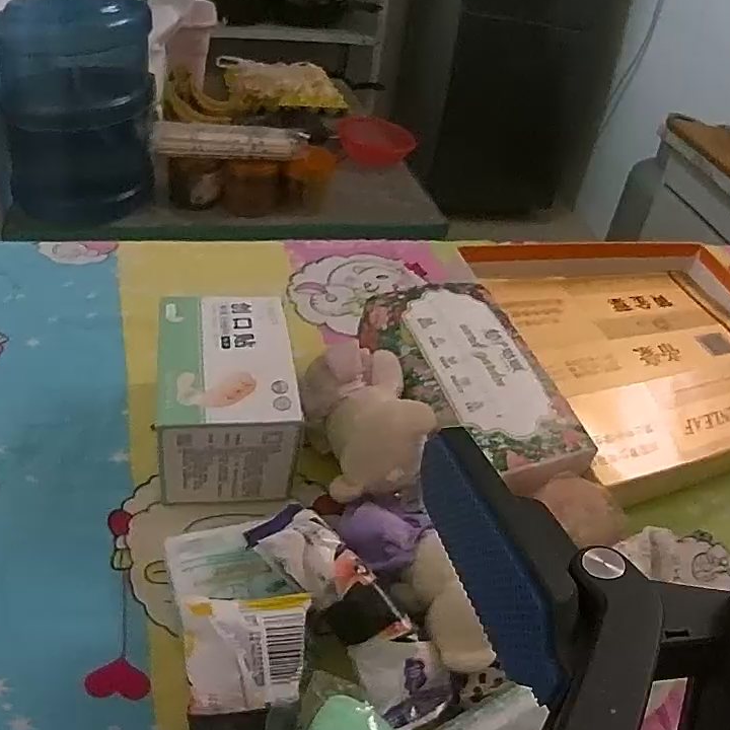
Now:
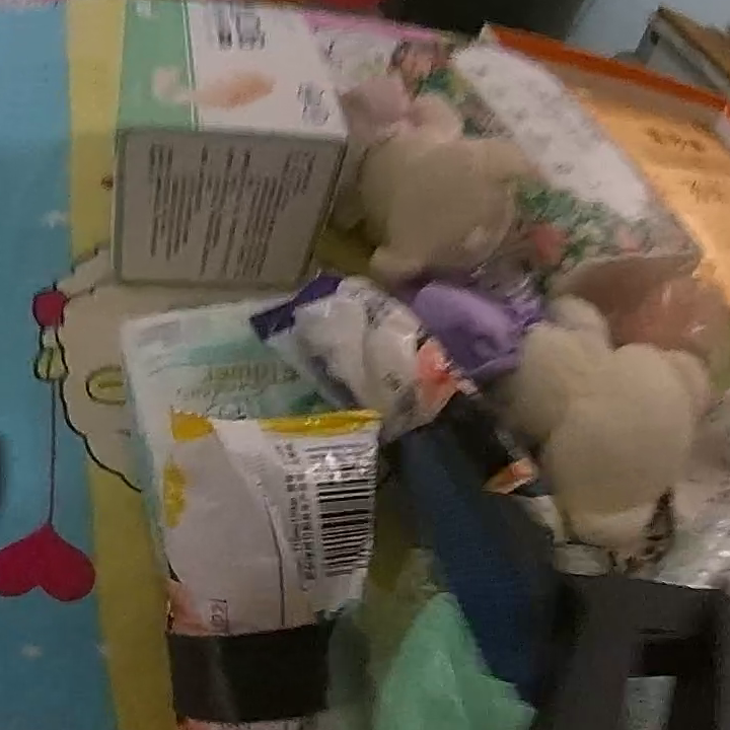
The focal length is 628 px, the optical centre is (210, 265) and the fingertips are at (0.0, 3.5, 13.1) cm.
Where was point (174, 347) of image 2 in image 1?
[198, 554]
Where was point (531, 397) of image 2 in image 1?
[422, 579]
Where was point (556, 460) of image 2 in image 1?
[434, 618]
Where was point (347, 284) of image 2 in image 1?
[298, 517]
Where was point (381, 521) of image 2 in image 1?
[307, 655]
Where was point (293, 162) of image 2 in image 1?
[268, 437]
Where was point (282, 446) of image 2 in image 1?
[249, 616]
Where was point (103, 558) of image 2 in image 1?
[155, 675]
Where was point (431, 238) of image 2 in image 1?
[366, 475]
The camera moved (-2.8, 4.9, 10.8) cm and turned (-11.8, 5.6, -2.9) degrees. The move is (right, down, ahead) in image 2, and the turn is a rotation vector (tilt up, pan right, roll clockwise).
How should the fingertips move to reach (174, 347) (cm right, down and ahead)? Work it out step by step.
Same point in image 1: (198, 554)
Lens distortion: too large to triangulate
Depth by eye: about 16.5 cm
Right of the camera = (x - centre x) * depth / focal length = (174 - 210) * 16.5 / 628 = -0.9 cm
Down from the camera = (y - centre y) * depth / focal length = (347 - 265) * 16.5 / 628 = 2.2 cm
Offset = (right, down, depth) - fingertips = (-0.9, 2.2, 16.5) - (0.0, 3.5, 13.1) = (-0.9, -1.3, 3.4) cm
Is that point where the fingertips would close? no
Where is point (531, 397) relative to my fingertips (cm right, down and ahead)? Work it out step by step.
Same point in image 1: (422, 579)
Lens distortion: noticeable, but triangulation still works here
With the camera's turn undone = (422, 579) rotated by (11.8, -5.6, 2.9) degrees = (331, 432)
Parallax in x = 331 - 531 = -200 px
Pixels from centre = 331 - 210 = 121 px
Depth = (focal length * move right - pixels from centre * move ahead) / parallax = (628 * (-2.8) - 121 * 10.8) / (-200) = (-1758.4 - 1306.8) / (-200) = -3065.2 / (-200) = 15.3 cm
Right of the camera: about 8.8 cm
Down from the camera: about 3.6 cm
Offset = (right, down, depth) - fingertips = (8.8, 3.6, 15.3) - (0.0, 3.5, 13.1) = (8.8, 0.1, 2.2) cm
Is that point where the fingertips would close? no
